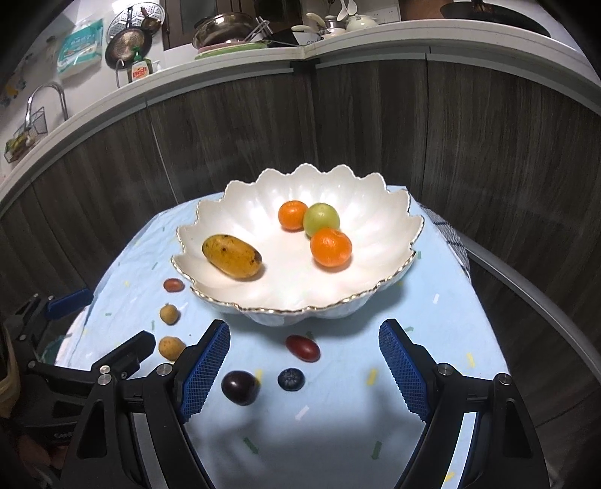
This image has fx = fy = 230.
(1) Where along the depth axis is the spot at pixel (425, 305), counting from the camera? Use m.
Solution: 0.211 m
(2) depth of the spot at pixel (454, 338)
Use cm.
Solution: 17.6 cm
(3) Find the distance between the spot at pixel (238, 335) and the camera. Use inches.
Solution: 8.6 in
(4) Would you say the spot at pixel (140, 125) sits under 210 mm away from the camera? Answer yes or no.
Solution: no
